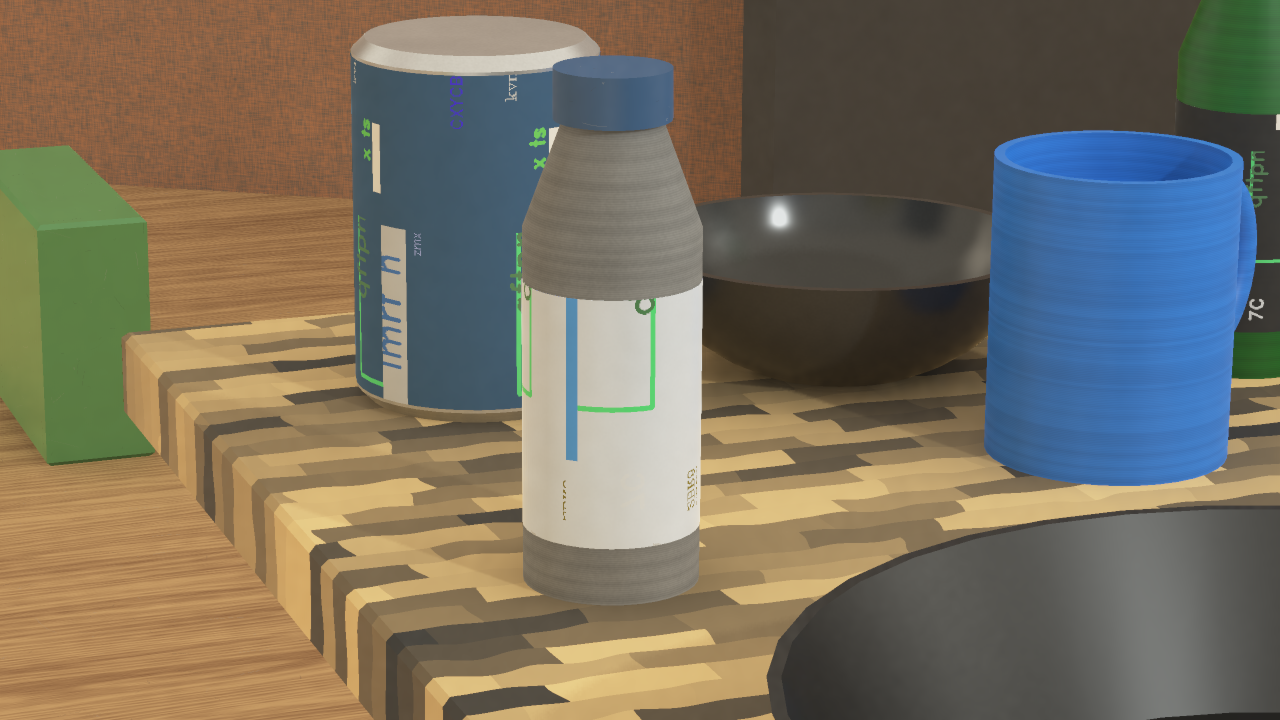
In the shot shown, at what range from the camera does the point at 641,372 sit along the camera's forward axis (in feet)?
2.758

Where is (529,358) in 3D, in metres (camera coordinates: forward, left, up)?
(0.852, 0.028, 0.000)

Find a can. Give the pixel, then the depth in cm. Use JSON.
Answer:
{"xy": [448, 205], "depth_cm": 98.6}

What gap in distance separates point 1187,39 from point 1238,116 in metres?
0.031

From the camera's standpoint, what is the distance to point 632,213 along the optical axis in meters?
0.832

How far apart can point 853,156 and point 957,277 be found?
244.5cm

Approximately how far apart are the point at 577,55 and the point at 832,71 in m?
2.525

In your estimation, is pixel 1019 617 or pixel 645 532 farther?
pixel 645 532

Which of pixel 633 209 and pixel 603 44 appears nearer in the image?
pixel 633 209

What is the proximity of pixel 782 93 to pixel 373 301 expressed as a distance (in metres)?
2.500

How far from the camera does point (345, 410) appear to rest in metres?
1.018

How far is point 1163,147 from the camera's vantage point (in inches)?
38.95

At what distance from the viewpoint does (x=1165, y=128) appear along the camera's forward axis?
12.003 feet

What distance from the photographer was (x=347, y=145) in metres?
3.912

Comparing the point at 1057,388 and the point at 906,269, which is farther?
the point at 906,269

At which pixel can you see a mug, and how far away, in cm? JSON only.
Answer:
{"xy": [1115, 305], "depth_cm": 93.9}

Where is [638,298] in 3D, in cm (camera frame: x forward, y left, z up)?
(83.5, 0.0, 1.5)

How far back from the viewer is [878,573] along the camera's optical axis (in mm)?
746

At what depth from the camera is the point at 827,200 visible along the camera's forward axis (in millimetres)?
1121
